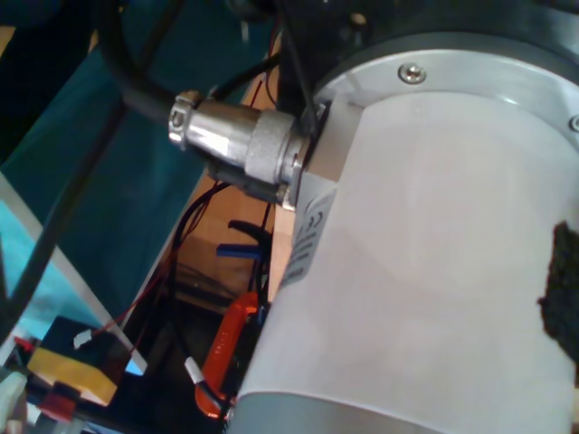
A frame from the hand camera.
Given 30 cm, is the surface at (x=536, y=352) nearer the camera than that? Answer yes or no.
yes
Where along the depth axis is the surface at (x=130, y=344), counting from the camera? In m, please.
0.600 m
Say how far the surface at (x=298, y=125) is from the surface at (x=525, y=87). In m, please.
0.068 m
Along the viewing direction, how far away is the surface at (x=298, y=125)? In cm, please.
18.2 cm
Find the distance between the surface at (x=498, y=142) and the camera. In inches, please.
6.2 in
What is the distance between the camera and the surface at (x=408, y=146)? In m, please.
0.161 m
